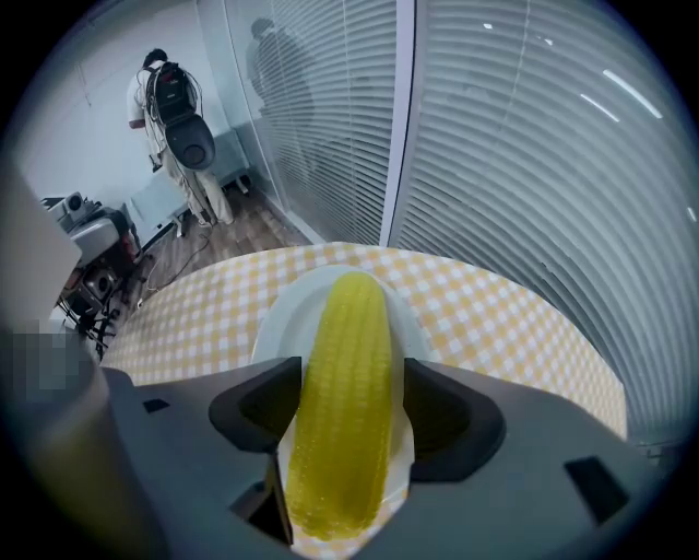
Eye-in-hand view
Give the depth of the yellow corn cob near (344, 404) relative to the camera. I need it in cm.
7.1 centimetres
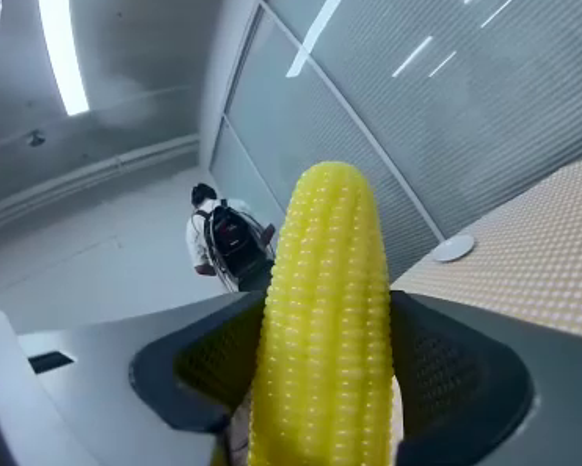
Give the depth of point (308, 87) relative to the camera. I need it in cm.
112.9 centimetres
